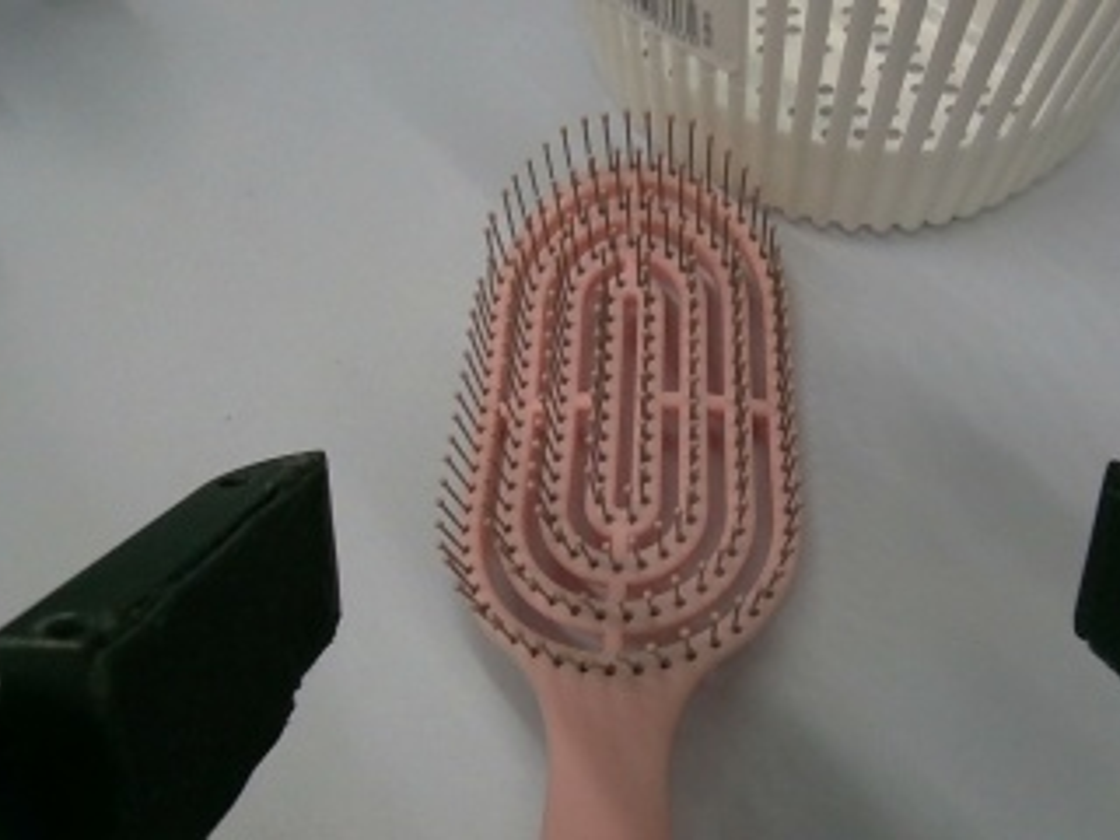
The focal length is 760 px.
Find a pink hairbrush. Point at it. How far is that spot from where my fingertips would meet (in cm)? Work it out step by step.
Where the fingertips would meet: pixel (689, 464), depth ≈ 11.2 cm
Pink hairbrush: pixel (621, 498), depth ≈ 15.6 cm
Ahead = object depth - fingertip depth = 15.6 - 11.2 = 4.4 cm
Right of the fingertips ≈ -1.0 cm
Down from the fingertips ≈ 1.0 cm
Distance = √(ahead² + right² + down²) = √(4.4² + (-1.0)² + 1.0²) = 4.6 cm
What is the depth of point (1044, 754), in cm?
13.9
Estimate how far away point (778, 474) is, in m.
0.159
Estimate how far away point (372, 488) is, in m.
0.174
